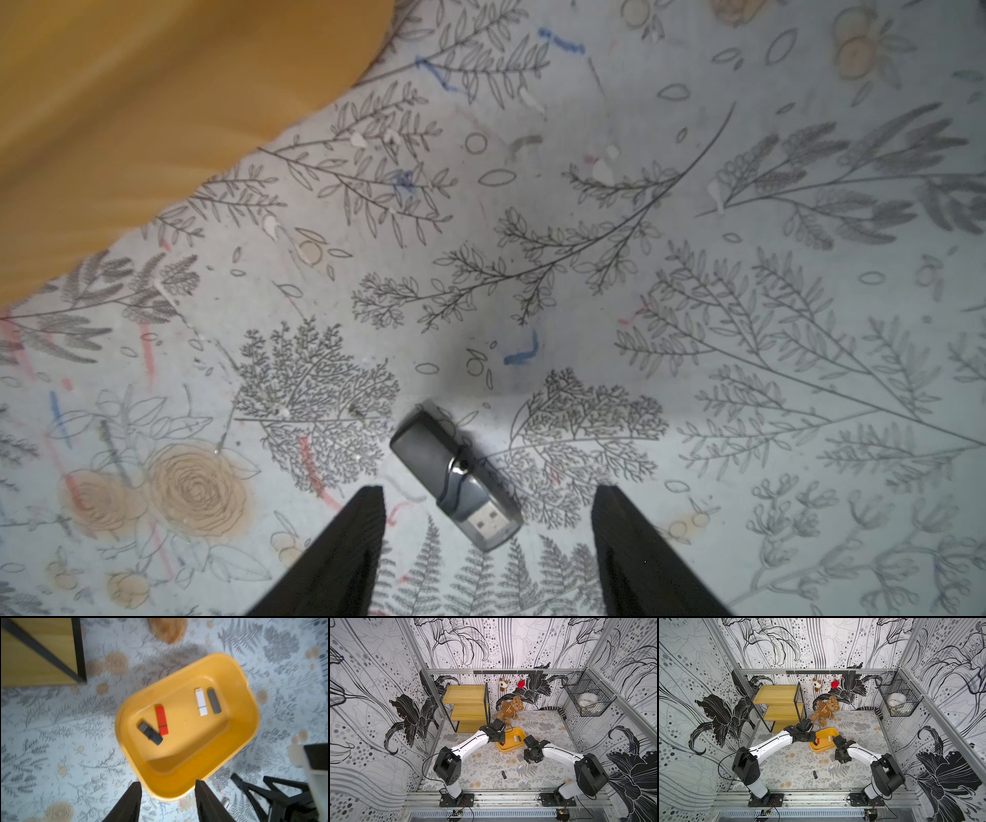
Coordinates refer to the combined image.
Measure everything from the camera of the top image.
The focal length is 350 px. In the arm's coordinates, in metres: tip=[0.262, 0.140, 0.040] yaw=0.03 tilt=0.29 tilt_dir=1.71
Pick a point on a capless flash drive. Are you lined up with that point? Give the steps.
Capless flash drive: pixel (456, 478)
Going straight down, the gripper lands at: (492, 441)
Gap right in the picture ≈ -0.012 m
Gap up in the picture ≈ -0.009 m
Picture right, in the arm's axes = (cos(yaw), sin(yaw)) = (cos(0.03), sin(0.03)) = (1.000, 0.030)
Picture up, in the arm's axes = (-sin(yaw), cos(yaw)) = (-0.030, 1.000)
Move = gap right * picture right + gap up * picture up = -0.012 * (1.000, 0.030) + (-0.009) * (-0.030, 1.000) = (-0.012, -0.009) m
New position = tip + move = (0.262, 0.140) + (-0.012, -0.009) = (0.250, 0.131) m
Distance to move = sqrt((-0.012)^2 + (-0.009)^2) = 0.015 m
Lined up (within 0.02 m)? 0.015 < 0.02, so yes
